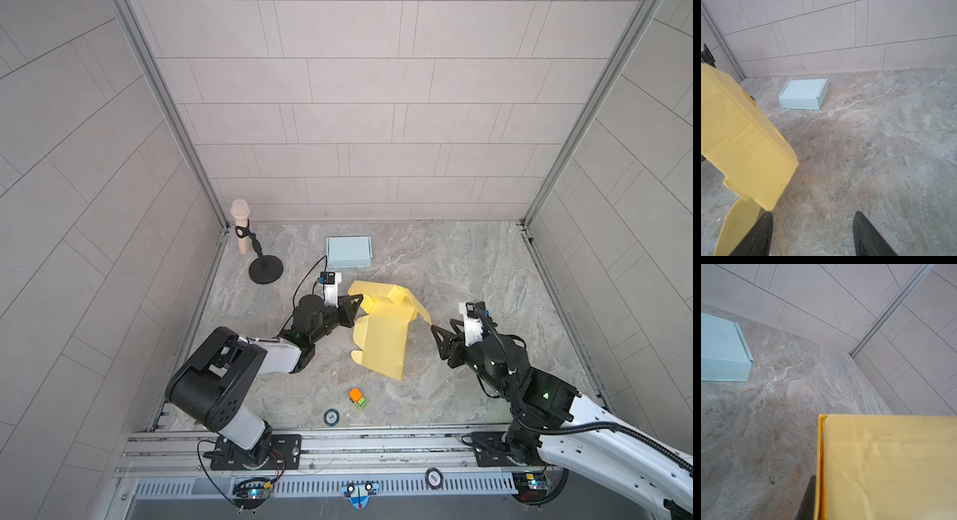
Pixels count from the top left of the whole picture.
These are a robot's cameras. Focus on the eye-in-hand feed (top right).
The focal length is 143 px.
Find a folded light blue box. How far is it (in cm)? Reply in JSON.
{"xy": [803, 93], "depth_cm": 47.8}
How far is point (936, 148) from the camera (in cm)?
29.7
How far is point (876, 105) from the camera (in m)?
0.416
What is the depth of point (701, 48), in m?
0.473
